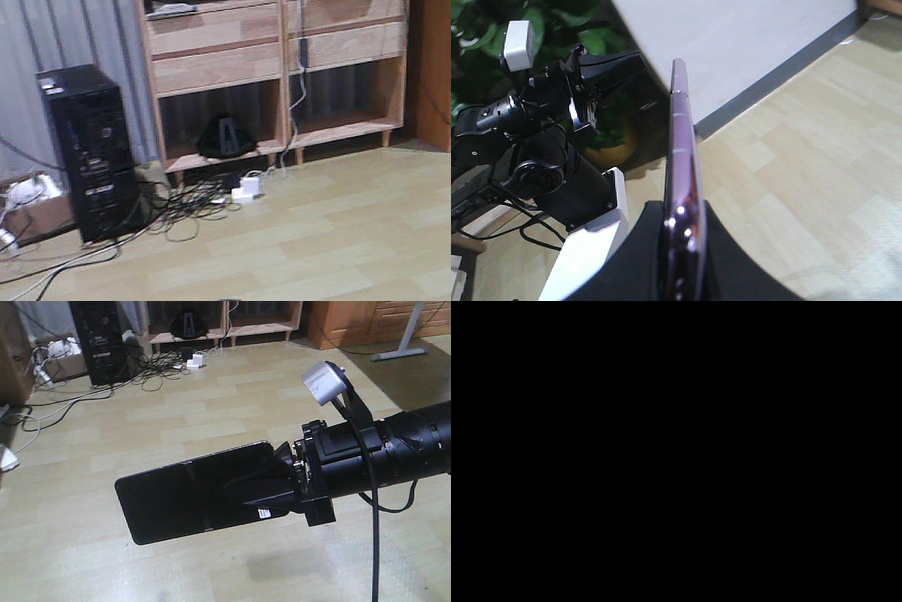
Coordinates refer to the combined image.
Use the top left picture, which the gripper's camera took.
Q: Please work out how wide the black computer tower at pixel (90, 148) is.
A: Close to 0.25 meters.
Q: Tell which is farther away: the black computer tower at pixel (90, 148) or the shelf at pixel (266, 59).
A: The shelf is deeper.
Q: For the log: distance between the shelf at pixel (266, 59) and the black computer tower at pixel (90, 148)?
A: I get 0.87 meters.
